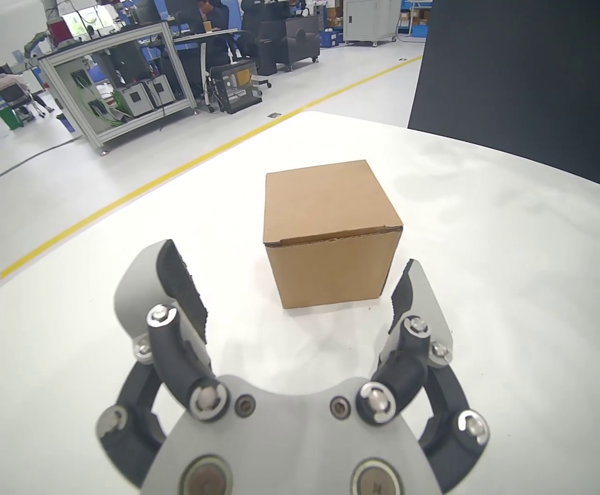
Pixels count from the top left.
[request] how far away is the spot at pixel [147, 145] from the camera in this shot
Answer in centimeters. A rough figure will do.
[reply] Roughly 234 cm from the viewpoint.
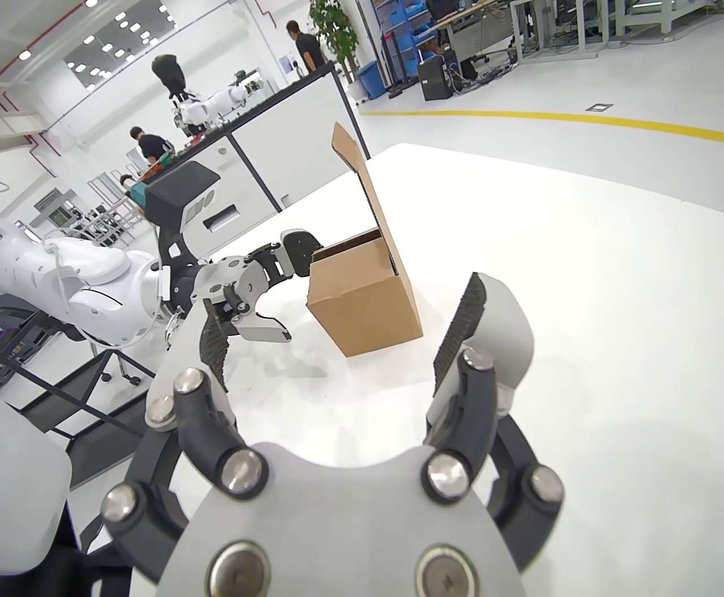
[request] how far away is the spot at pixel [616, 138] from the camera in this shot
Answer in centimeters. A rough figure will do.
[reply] Roughly 136 cm from the viewpoint.
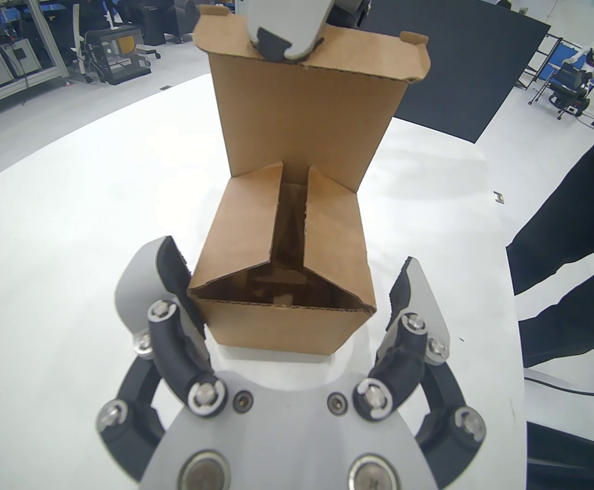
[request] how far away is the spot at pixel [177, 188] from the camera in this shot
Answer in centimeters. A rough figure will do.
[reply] Roughly 25 cm from the viewpoint.
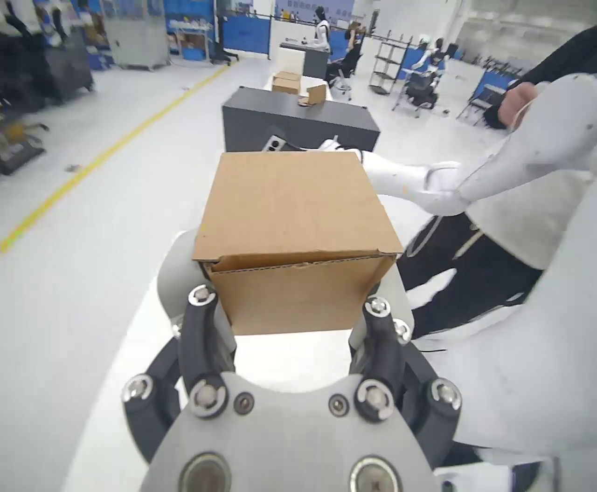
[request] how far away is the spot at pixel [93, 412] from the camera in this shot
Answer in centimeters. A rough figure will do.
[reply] Roughly 41 cm from the viewpoint.
